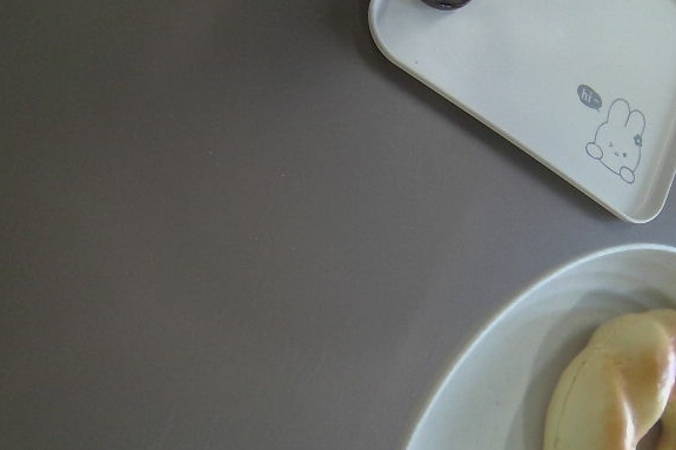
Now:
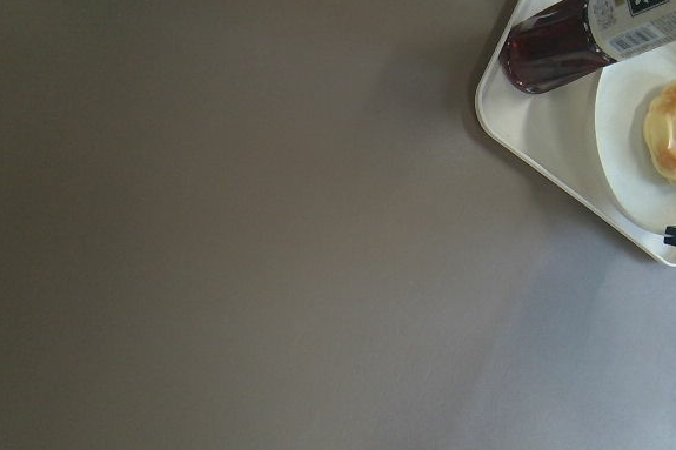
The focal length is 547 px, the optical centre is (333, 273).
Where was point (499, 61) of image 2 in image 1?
out of view
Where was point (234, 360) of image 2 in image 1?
[49, 354]
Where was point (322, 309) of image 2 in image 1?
[173, 285]
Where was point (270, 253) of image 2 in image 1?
[94, 213]
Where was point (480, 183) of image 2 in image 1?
[383, 122]
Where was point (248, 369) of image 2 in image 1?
[70, 365]
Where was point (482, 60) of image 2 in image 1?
out of view
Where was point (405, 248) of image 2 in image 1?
[284, 205]
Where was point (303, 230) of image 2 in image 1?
[140, 183]
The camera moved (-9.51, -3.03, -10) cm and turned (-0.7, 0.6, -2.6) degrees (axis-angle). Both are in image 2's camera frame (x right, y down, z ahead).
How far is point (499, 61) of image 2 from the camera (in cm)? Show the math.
Same point in image 1: out of view, so can't triangulate
Depth by eye ≈ 48.8 cm
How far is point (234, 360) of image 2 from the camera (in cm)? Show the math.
Same point in image 1: (49, 354)
Lens distortion: small
Without the rotation = (49, 354) rotated by (0.7, -0.6, 2.6) degrees = (39, 334)
Parallax in x = 39 - 234 = -195 px
Pixels from centre = 39 - 333 = -294 px
Depth = (focal length · move right - pixels from centre · move ahead) / parallax = (547 · (-9.51) - (-294) · (-10)) / (-195) = (-5201.97 - 2940) / (-195) = -8141.97 / (-195) = 41.8 cm
